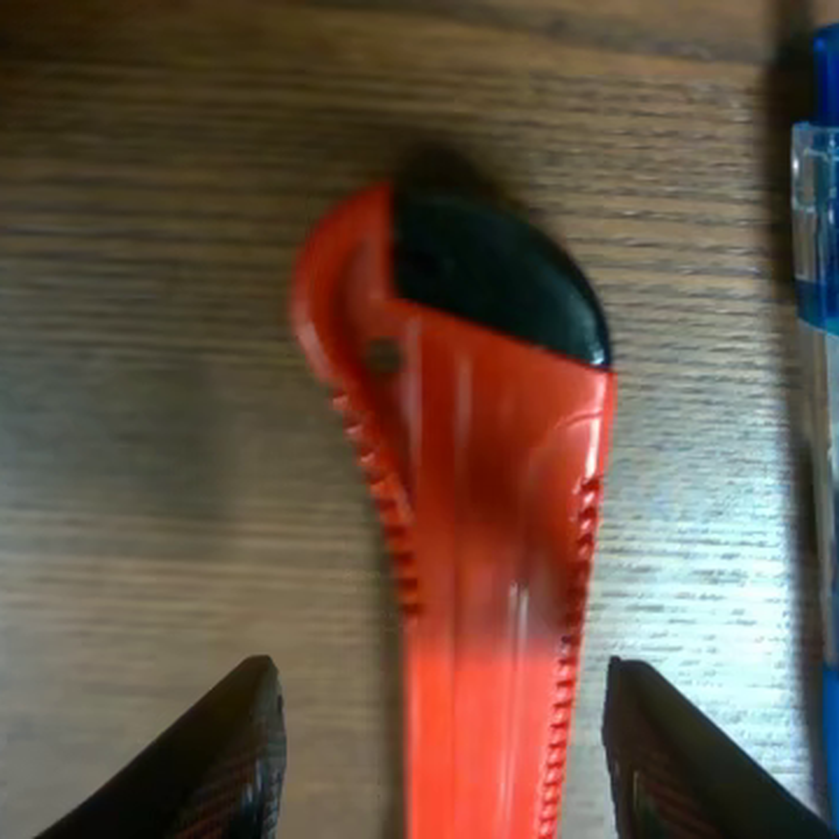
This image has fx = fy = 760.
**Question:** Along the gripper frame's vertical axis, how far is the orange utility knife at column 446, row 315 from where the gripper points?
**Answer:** up by 46 millimeters

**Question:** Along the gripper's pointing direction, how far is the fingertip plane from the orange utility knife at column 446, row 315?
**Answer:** 11 millimeters

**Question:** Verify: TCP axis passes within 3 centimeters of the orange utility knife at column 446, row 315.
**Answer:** nope

